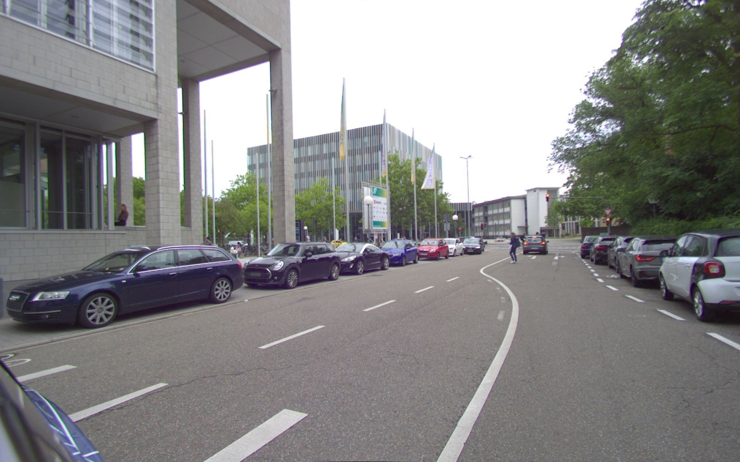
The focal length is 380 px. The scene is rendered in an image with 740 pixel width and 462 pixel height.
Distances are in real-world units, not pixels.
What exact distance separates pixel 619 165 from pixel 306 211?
1578 inches

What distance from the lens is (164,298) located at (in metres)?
8.23

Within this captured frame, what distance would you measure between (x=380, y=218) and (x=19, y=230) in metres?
21.3

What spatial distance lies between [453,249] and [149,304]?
26076 mm

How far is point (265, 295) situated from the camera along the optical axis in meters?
11.4

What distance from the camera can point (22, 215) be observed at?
406 inches

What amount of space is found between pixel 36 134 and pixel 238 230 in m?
29.4

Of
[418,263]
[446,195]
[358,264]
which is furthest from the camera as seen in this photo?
[446,195]

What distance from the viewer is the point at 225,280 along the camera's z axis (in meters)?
9.80

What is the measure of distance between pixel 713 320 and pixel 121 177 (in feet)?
78.3

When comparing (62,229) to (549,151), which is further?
(549,151)

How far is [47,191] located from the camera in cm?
1313

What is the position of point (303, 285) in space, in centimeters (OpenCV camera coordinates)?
(-212, 190, 1349)

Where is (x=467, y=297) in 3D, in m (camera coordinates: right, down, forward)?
(2.55, 1.64, 9.52)

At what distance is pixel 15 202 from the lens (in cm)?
1112

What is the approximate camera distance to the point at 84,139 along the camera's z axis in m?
11.8

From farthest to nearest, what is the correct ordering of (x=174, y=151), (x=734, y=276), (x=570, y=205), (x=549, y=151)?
(x=570, y=205), (x=549, y=151), (x=174, y=151), (x=734, y=276)

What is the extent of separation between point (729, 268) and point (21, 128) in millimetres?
16032

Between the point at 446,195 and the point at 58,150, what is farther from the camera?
the point at 446,195

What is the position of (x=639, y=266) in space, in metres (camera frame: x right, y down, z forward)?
(7.66, 1.00, 10.70)

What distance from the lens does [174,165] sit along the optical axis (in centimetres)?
1107

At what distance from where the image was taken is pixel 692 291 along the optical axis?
707 centimetres
